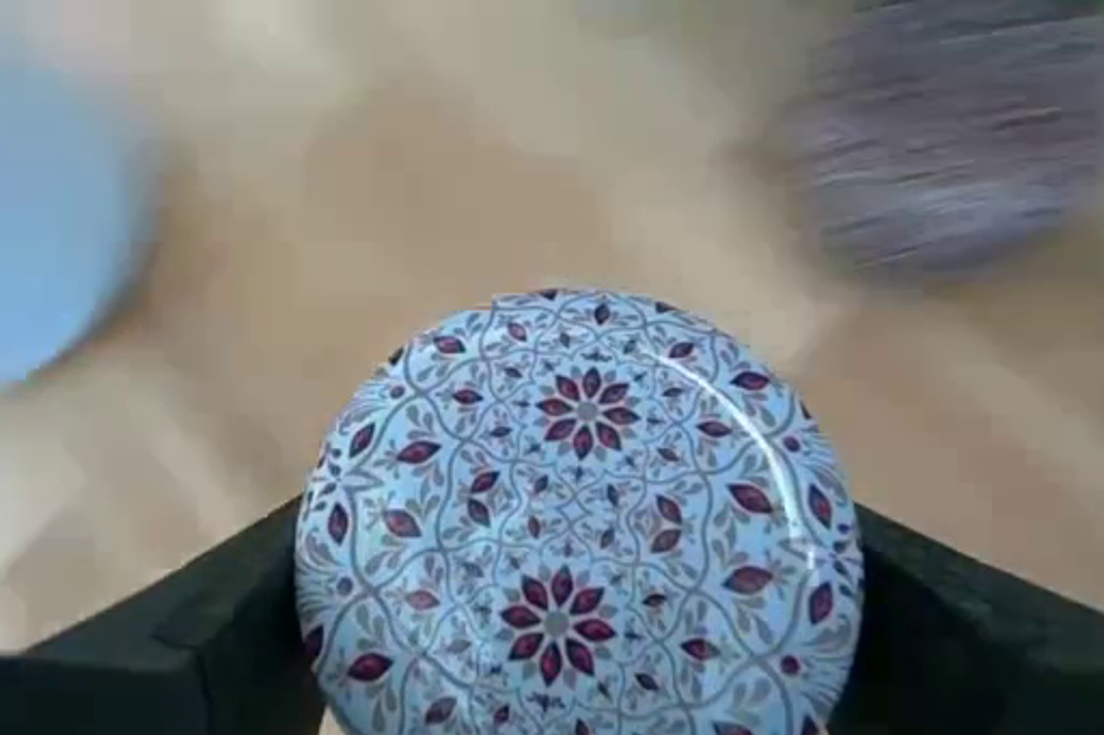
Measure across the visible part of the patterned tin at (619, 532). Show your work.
True size ~ 5.8 cm
Edges: (296, 532), (857, 532)
Size in the image = 857 - 296 = 561 px
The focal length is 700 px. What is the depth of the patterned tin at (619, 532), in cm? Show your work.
Distance from the camera = focal length * true size / size in the image = 700 * 5.8 / 561 = 7.2 cm
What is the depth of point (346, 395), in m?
0.214
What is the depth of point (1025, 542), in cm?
15.9
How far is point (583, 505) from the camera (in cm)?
7.2
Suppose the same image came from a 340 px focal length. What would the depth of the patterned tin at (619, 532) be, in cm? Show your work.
Distance from the camera = focal length * true size / size in the image = 340 * 5.8 / 561 = 3.5 cm
